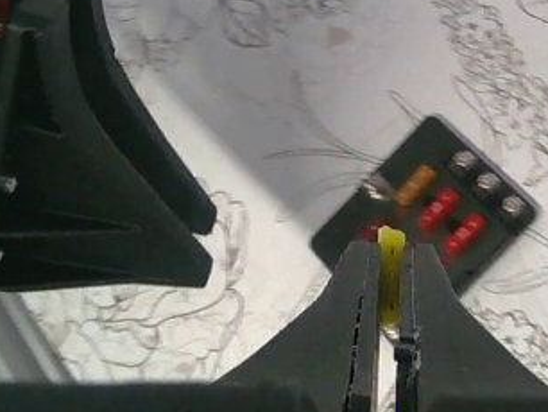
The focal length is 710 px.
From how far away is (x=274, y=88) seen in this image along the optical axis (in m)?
0.37

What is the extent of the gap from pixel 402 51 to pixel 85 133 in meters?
0.17

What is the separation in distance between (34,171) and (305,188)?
5.48 inches

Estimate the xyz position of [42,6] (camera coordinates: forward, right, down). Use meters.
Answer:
(0.213, -0.066, -0.058)

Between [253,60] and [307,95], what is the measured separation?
0.138ft

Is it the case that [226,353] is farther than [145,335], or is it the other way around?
[145,335]

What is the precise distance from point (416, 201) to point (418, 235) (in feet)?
0.05

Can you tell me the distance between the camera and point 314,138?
1.157 feet

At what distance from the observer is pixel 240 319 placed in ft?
1.16

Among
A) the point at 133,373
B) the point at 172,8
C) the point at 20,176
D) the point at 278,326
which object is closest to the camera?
the point at 20,176

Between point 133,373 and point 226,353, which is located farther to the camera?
point 133,373

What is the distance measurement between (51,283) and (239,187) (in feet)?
0.41

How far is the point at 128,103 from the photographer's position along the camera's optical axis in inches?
11.04

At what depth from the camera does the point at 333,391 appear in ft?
0.24

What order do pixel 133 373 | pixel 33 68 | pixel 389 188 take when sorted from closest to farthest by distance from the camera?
pixel 33 68
pixel 389 188
pixel 133 373

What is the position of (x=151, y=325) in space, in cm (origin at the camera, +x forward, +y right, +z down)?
(37.9, -6.1, 6.1)

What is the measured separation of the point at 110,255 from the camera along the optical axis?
0.884 feet

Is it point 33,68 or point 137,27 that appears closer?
point 33,68

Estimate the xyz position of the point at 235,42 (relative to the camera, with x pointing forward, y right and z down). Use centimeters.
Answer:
(39.2, -2.0, -9.0)

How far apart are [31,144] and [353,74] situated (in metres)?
0.17

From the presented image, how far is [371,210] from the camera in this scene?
321 millimetres

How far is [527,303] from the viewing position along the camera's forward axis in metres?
0.28

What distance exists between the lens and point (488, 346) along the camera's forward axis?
0.290 ft
